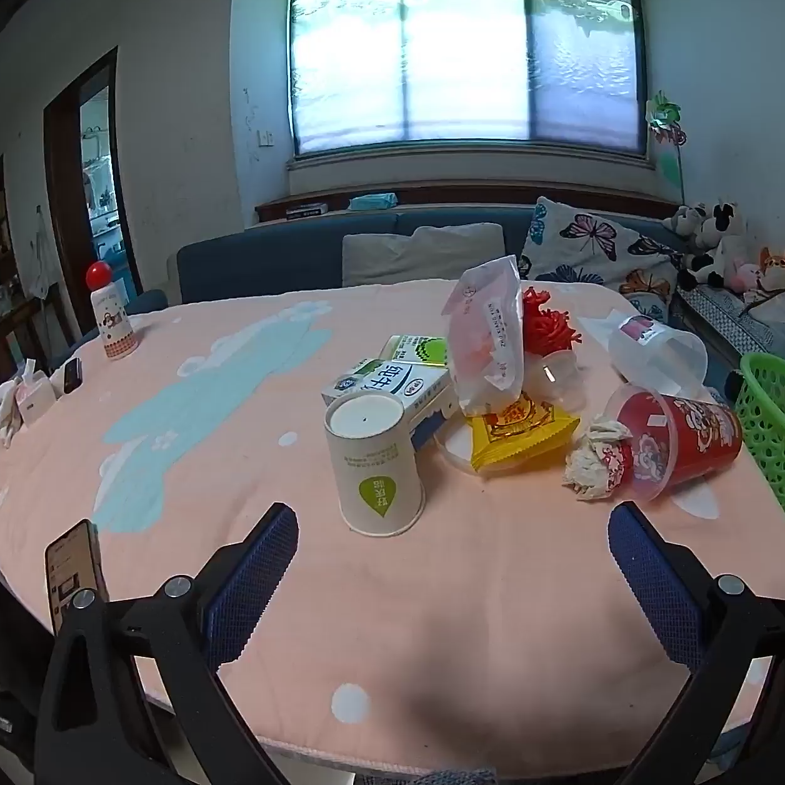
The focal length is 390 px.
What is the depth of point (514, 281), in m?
0.288
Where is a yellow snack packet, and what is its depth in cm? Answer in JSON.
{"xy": [532, 427], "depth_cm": 27.6}
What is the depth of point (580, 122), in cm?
163.2
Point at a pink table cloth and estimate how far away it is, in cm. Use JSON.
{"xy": [490, 634], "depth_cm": 19.3}
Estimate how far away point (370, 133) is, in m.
1.742
